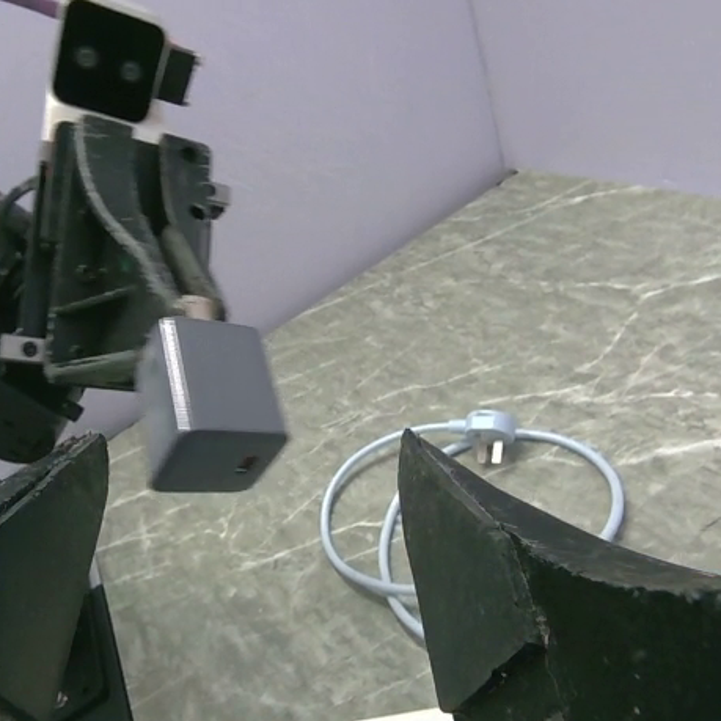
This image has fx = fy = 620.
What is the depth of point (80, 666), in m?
0.488
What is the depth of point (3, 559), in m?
0.094
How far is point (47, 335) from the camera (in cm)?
22.0
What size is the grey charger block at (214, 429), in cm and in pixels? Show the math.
Actual size ≈ 4.2 cm
Edge pixels: (202, 321), (222, 491)
Size in the image = √((222 − 202)² + (491 − 321)²) = 171 px
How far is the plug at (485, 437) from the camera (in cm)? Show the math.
Actual size ≈ 3.8 cm
Edge pixels: (467, 437), (514, 437)
Size in the image = 514 − 467 = 47 px
Depth = focal length × actual size ÷ size in the image = 620 × 3.8 ÷ 47 = 50.1 cm
